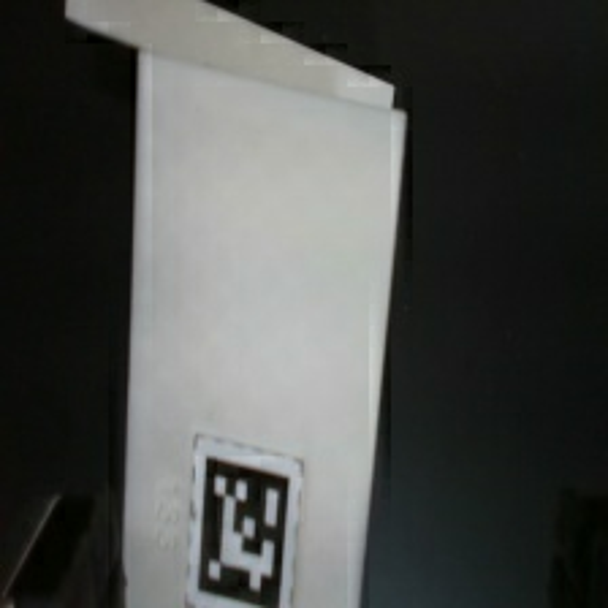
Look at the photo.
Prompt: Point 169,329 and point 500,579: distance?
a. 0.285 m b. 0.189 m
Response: a

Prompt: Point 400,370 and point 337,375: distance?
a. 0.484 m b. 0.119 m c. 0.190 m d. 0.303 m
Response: c

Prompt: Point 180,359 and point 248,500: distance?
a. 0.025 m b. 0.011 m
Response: a

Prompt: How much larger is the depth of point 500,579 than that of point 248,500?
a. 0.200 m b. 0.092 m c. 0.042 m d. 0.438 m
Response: a

